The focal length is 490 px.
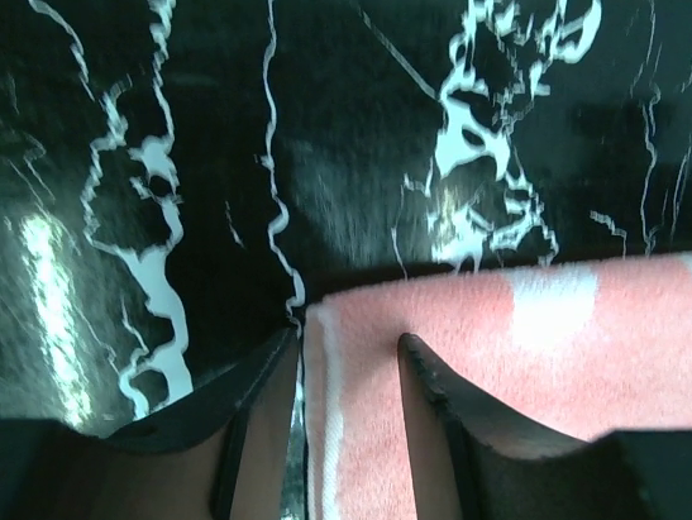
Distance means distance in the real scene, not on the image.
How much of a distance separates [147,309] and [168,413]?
0.061m

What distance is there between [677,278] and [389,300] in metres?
0.122

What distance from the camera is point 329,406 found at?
15.7 centimetres

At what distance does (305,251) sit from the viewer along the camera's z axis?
5.80 inches

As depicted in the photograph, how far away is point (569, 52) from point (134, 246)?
0.145 meters

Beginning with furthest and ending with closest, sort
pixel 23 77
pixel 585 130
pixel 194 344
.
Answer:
pixel 585 130 → pixel 194 344 → pixel 23 77

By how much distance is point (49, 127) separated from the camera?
11.9 cm

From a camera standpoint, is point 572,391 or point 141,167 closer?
point 141,167

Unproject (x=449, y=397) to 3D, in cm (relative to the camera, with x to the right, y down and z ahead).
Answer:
(1.9, 2.6, 9.1)

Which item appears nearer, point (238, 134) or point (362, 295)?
point (238, 134)

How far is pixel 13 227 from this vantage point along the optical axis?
0.399ft

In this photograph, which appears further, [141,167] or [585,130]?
[585,130]

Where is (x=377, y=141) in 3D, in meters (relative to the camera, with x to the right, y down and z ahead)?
(0.009, -0.035, 0.146)

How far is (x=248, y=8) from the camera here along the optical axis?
4.97 inches

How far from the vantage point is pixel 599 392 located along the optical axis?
0.625 feet

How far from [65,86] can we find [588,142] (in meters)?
0.159

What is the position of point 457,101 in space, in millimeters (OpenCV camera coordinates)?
(34, -48, 151)

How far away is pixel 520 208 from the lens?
6.62 inches

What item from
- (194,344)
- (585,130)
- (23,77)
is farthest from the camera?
(585,130)

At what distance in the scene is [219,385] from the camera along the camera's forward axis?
0.097 meters

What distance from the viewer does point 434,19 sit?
14.2 centimetres

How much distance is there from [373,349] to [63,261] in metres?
0.092

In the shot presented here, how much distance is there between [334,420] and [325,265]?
5.1cm
